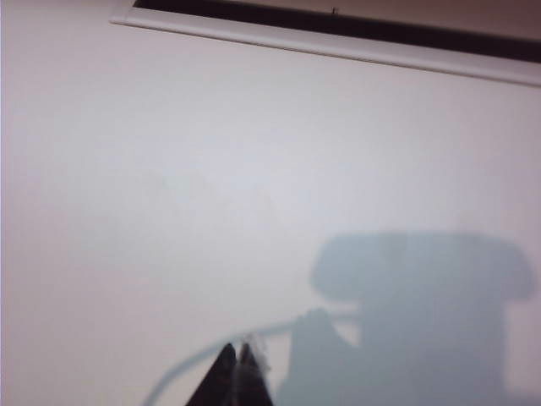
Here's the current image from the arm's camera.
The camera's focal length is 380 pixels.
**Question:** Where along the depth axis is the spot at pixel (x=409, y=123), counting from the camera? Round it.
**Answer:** 18 centimeters

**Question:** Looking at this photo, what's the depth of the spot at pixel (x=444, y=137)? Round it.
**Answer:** 18 centimeters

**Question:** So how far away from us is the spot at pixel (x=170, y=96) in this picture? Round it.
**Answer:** 20 centimeters

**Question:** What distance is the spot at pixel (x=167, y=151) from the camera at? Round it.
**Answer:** 19 centimeters

